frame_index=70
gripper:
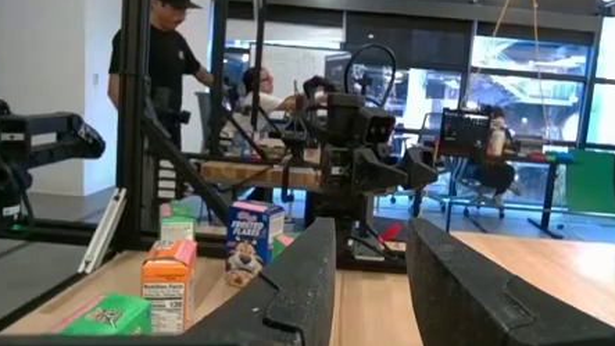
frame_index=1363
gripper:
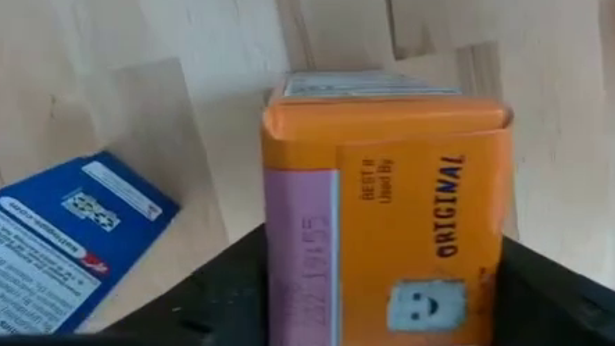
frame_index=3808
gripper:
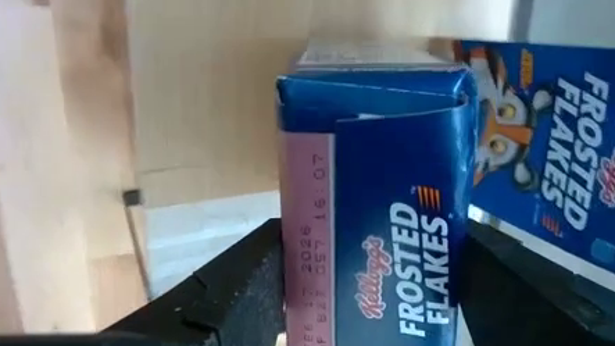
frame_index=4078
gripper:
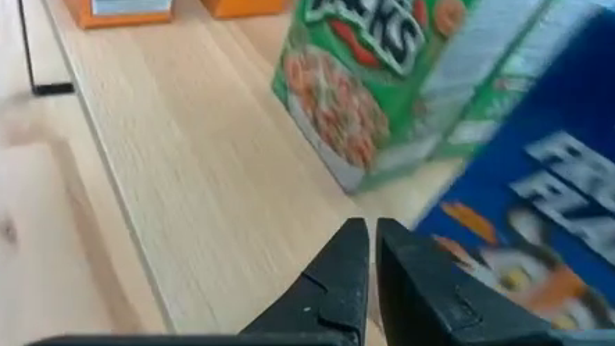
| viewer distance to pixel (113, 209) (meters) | 0.3 |
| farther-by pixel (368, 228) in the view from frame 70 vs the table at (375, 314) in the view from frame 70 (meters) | 0.2 |
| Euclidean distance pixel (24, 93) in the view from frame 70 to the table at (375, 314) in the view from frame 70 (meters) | 4.1 |
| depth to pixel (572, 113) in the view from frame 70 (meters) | 4.4 |
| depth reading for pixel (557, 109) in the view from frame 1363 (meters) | 0.2 |
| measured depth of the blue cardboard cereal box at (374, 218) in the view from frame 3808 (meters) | 0.1 |
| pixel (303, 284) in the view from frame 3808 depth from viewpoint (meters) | 0.1 |
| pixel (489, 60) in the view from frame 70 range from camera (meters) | 4.5 |
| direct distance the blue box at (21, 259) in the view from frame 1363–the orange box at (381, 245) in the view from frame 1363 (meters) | 0.1 |
